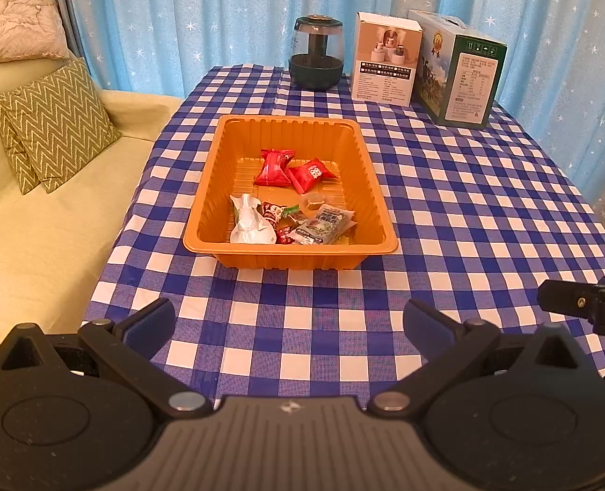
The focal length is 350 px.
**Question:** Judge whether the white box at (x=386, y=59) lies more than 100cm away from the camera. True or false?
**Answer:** false

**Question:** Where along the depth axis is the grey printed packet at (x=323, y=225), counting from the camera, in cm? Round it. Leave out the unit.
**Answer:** 40

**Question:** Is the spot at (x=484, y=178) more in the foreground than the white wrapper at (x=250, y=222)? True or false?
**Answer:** false

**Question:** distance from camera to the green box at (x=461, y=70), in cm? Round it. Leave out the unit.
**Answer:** 57

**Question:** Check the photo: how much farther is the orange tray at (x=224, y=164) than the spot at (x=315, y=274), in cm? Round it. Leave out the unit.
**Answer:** 6

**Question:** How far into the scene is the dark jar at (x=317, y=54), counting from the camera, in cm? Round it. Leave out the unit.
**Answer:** 69

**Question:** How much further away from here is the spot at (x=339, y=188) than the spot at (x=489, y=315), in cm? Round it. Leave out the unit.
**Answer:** 14

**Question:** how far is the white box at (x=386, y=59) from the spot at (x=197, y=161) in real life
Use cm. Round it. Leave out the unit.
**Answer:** 44

